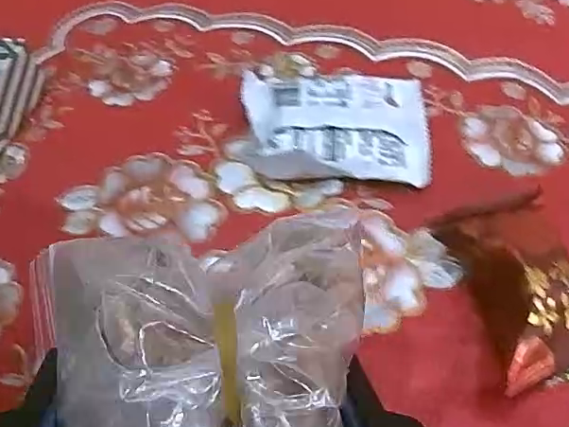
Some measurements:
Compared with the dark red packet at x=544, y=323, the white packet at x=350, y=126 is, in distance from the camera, farther.
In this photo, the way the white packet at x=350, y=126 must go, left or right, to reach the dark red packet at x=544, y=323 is right.
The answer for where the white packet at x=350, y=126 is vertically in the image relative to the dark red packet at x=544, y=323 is up.
